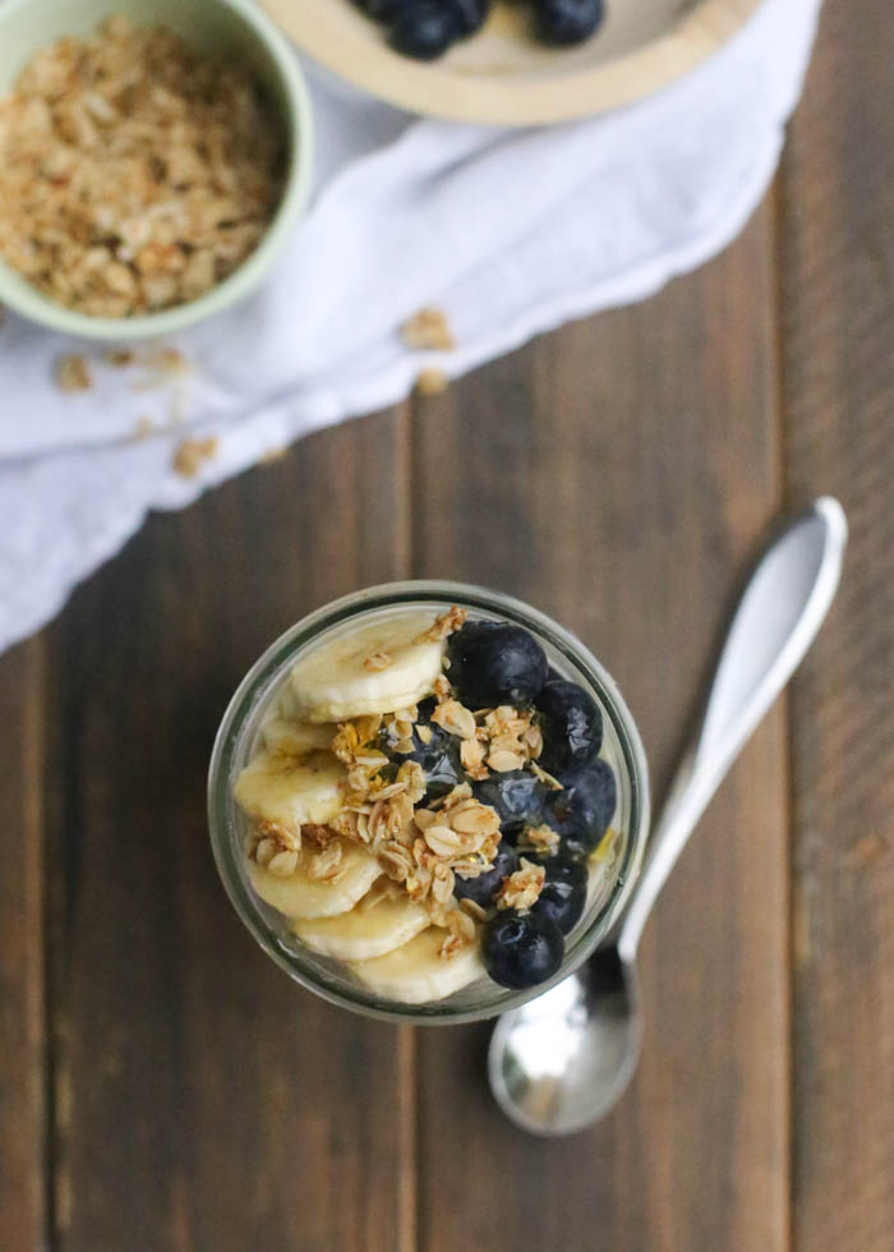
the metal spoon at <600, 1002> long side - 5.8 inches
the banana slice at <368, 671> long side - 1.1 inches
the glass jar at <270, 693> width across - 3.1 inches
the spoon handle at <745, 684> measured width - 0.5 inches
the spoon handle at <745, 684> span - 4.1 inches
the blueberry at <496, 664> width - 0.7 inches
3D dist the spoon handle at <745, 684> to the banana slice at <368, 671> - 4.3 inches
